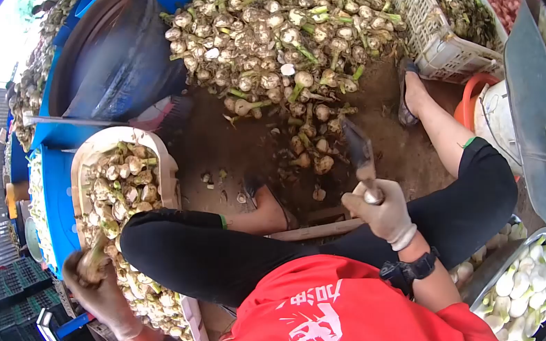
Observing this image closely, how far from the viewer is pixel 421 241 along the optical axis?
0.25 meters

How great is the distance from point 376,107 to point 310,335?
66.4 cm

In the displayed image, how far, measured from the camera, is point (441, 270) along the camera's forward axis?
22.7 centimetres

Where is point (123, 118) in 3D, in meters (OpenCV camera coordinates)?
(-0.521, -0.191, 0.588)

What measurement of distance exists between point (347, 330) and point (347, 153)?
0.55 metres

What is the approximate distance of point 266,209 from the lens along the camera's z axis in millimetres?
579

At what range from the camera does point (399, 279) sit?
25.9 centimetres

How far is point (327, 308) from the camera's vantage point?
0.700 ft

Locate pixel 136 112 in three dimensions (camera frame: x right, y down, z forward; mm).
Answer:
(-476, -211, 610)

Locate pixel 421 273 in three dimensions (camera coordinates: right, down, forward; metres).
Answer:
(0.225, 0.151, 0.234)

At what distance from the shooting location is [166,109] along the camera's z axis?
0.68m

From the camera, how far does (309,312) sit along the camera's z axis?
8.42 inches

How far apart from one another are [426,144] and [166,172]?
0.80 m

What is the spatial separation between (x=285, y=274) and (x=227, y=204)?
446mm

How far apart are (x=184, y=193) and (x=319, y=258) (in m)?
0.62

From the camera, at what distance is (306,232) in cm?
49.7

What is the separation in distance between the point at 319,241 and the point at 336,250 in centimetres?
5.8

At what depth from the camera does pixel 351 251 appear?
44.0cm
